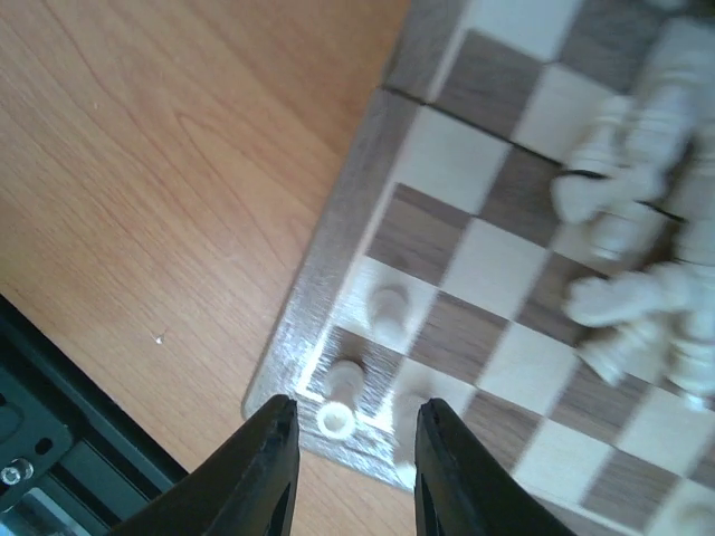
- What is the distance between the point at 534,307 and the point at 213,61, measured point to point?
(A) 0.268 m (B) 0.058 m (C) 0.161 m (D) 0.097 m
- C
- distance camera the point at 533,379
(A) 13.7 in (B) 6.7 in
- B
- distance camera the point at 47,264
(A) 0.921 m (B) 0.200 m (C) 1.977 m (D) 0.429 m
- B
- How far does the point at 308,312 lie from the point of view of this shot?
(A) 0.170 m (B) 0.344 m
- A
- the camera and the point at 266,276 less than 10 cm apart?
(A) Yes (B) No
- B
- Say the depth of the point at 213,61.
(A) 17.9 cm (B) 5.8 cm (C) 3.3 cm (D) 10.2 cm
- A
